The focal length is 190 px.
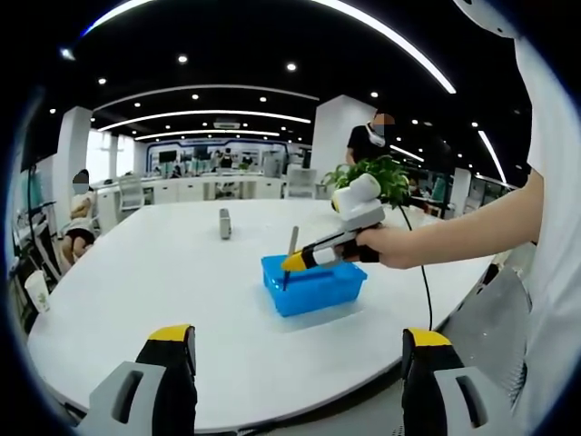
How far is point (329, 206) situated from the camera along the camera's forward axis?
1165 millimetres

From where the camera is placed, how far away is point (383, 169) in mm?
737

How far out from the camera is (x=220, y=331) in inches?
9.24

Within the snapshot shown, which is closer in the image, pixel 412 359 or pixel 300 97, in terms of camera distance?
pixel 412 359

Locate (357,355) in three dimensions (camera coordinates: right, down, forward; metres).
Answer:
(0.076, 0.161, 0.217)

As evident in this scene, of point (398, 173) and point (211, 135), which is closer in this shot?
point (398, 173)

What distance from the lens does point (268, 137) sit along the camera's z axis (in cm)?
484.5

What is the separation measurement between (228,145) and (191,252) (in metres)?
5.336

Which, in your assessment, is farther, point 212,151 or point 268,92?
point 212,151

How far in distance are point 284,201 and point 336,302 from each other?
3.134ft

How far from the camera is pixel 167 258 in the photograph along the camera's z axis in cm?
39.5

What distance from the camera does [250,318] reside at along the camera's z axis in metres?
0.270

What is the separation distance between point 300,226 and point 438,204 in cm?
164.3

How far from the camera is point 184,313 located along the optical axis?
0.814 ft

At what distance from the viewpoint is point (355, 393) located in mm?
180

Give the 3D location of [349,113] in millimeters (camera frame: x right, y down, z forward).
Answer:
(878, -2279, 2937)

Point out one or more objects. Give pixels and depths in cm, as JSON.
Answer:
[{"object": "container", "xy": [318, 289], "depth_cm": 28.5}]

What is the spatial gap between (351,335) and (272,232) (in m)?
0.463
